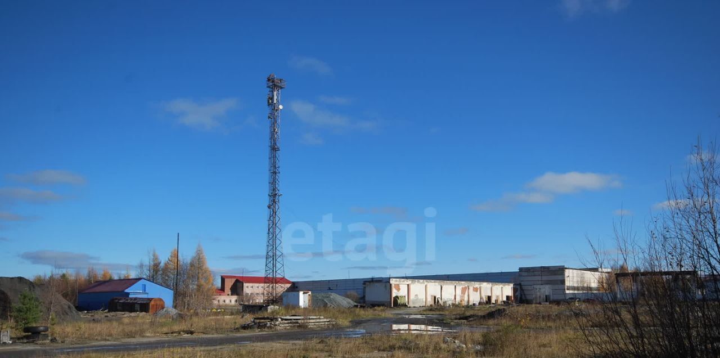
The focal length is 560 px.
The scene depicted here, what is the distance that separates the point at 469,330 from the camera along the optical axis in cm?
2752

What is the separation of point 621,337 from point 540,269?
74.7 meters

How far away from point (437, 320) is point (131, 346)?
82.3ft

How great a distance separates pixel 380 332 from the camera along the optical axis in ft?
91.2

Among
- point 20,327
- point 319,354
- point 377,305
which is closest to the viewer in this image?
point 319,354

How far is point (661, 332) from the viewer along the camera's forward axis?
8062 mm

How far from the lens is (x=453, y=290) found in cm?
7425

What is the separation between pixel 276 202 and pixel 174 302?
2477cm

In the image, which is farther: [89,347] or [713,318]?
[89,347]

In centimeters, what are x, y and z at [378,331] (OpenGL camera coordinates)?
(99, -800, -2914)

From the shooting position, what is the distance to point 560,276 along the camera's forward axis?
75.1m

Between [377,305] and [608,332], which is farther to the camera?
[377,305]

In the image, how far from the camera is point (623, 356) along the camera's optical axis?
341 inches

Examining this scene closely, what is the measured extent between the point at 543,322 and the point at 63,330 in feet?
81.5

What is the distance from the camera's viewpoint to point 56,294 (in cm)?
3850

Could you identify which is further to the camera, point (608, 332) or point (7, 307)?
point (7, 307)

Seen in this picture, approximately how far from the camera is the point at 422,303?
69938 mm

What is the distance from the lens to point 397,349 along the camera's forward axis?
17984mm

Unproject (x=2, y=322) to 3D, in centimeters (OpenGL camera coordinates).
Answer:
(-2109, -848, -3281)

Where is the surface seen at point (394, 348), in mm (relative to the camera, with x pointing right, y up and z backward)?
(1143, -5604, -18375)

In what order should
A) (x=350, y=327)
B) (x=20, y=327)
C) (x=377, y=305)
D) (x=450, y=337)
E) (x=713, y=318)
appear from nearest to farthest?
(x=713, y=318)
(x=450, y=337)
(x=20, y=327)
(x=350, y=327)
(x=377, y=305)

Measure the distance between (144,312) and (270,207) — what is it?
1708 centimetres

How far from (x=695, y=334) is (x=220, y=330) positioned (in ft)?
87.2
